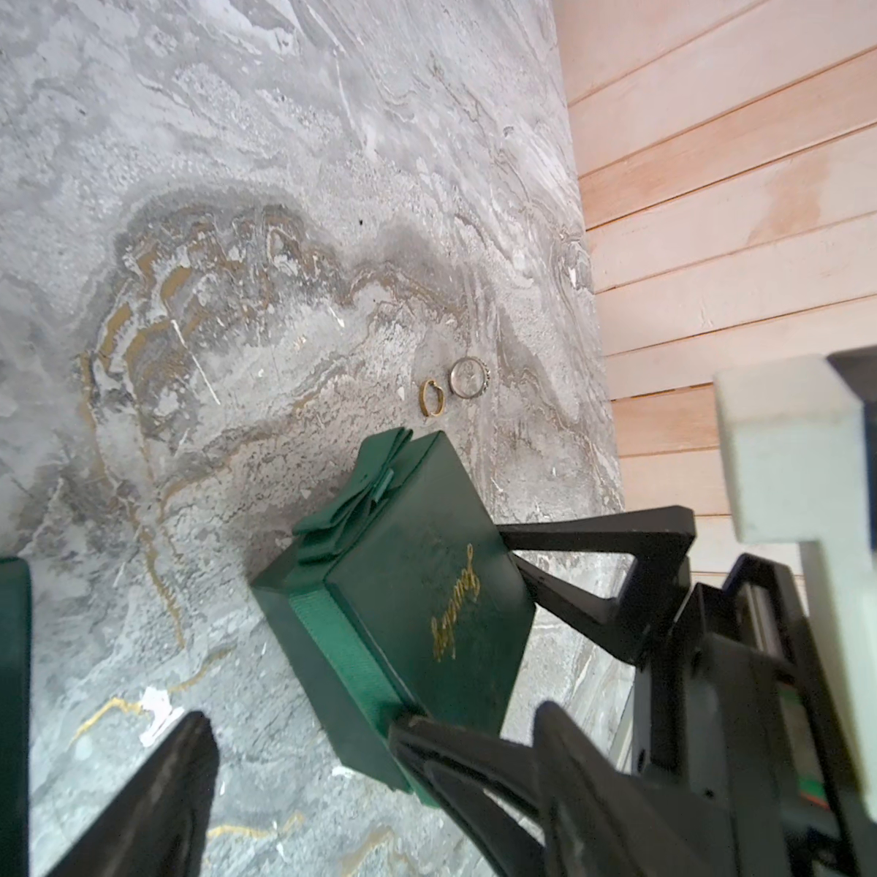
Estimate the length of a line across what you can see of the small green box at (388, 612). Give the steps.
True size ≈ 9.4 cm
Opposite edges: (291, 663), (507, 551)
Size in pixels = √((507 − 291)² + (663 − 551)²) = 243 px
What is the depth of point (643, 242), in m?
0.52
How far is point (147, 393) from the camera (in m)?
0.14
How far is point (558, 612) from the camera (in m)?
0.21
